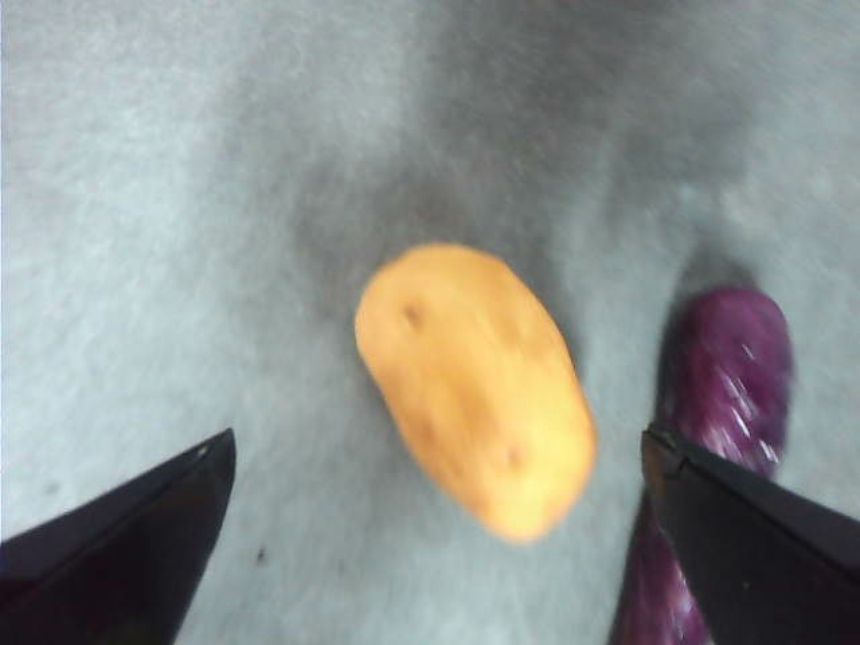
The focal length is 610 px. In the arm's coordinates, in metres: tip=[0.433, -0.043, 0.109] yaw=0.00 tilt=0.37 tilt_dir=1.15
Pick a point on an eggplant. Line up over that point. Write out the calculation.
Eggplant: at (719, 397)
Where the gripper would land: (415, 412)
Error right in the picture ≈ 0.105 m
Error up in the picture ≈ 0.000 m
Picture right, in the arm's axes = (cos(yaw), sin(yaw)) = (cos(0.00), sin(0.00)) = (1.000, 0.000)
Picture up, in the arm's axes = (-sin(yaw), cos(yaw)) = (0.000, 1.000)
Move = error right × picture right + error up × picture up = 0.105 × (1.000, 0.000) + 0.000 × (0.000, 1.000) = (0.105, 0.000) m
Goal = tip + move = (0.433, -0.043) + (0.105, 0.000) = (0.538, -0.043) m
Distance to move = √(0.105² + 0.000²) = 0.105 m
Lined up before the move (within 0.02 m)? 0.105 ≥ 0.02, so no
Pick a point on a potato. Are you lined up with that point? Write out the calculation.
Potato: at (473, 386)
Where the gripper would land: (415, 412)
Error right in the picture ≈ 0.016 m
Error up in the picture ≈ 0.008 m
Picture right, in the arm's axes = (cos(yaw), sin(yaw)) = (cos(0.00), sin(0.00)) = (1.000, 0.000)
Picture up, in the arm's axes = (-sin(yaw), cos(yaw)) = (0.000, 1.000)
Move = error right × picture right + error up × picture up = 0.016 × (1.000, 0.000) + 0.008 × (0.000, 1.000) = (0.016, 0.008) m
Goal = tip + move = (0.433, -0.043) + (0.016, 0.008) = (0.449, -0.035) m
Distance to move = √(0.016² + 0.008²) = 0.018 m
Lined up (within 0.02 m)? 0.018 < 0.02, so yes
